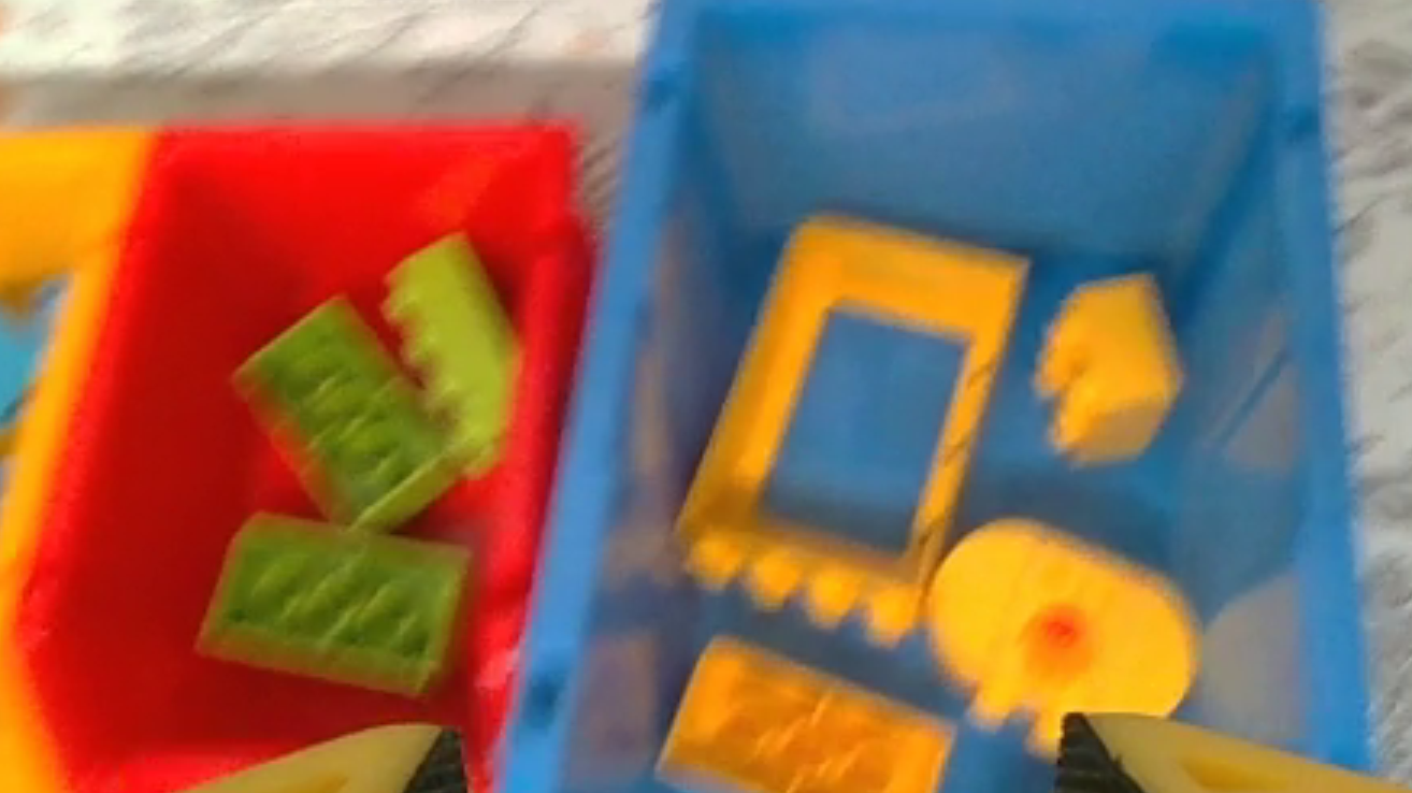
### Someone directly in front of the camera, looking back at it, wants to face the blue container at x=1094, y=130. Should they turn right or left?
Left.

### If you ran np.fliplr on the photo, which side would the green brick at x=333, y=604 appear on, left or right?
Right.

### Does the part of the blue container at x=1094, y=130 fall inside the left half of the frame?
No.

